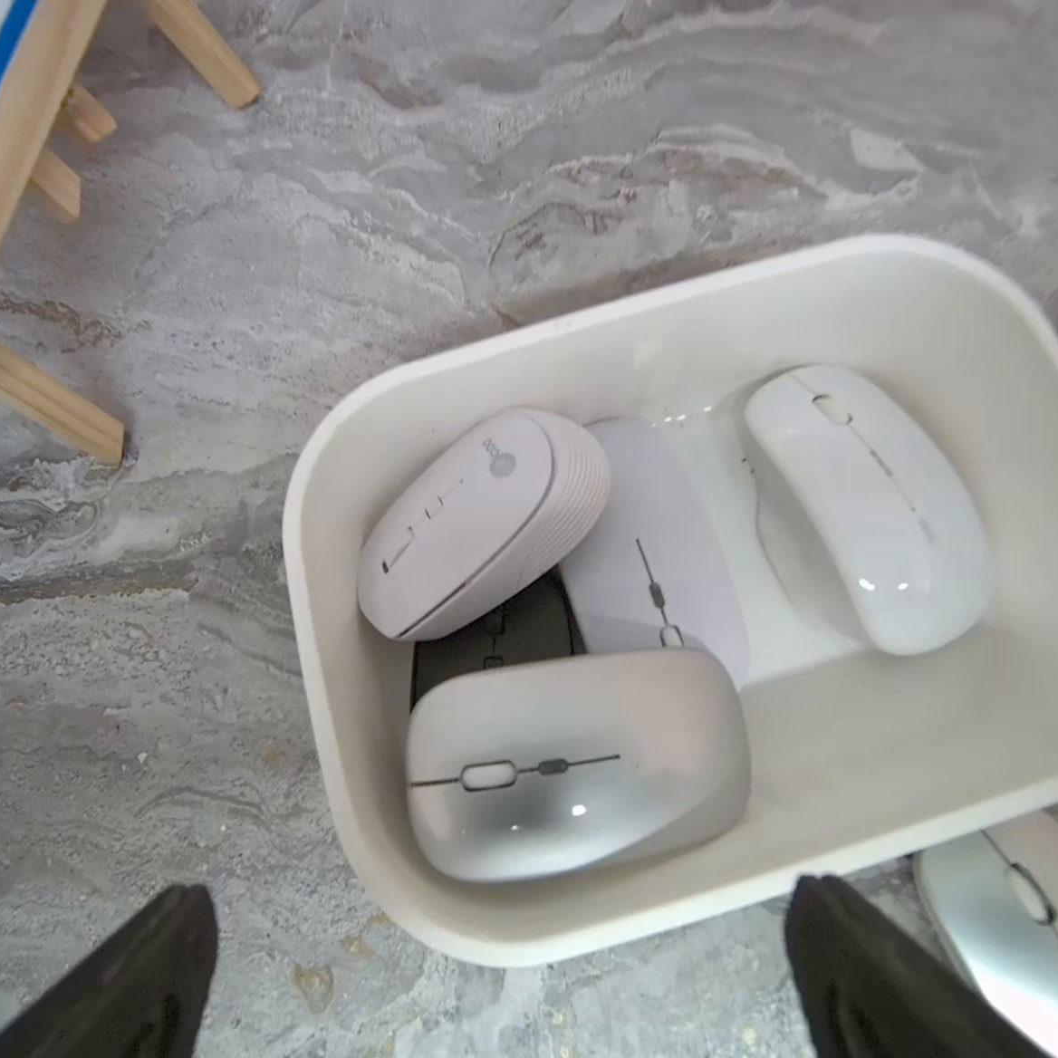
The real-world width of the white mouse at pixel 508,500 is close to 0.052 metres.
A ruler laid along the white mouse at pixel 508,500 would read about 0.093 metres.
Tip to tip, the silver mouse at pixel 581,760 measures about 0.104 metres.
